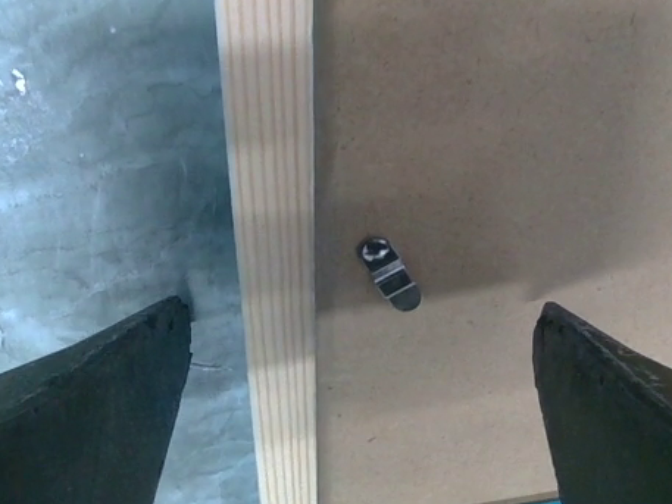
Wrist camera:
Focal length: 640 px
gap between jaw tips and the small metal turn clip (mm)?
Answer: 11
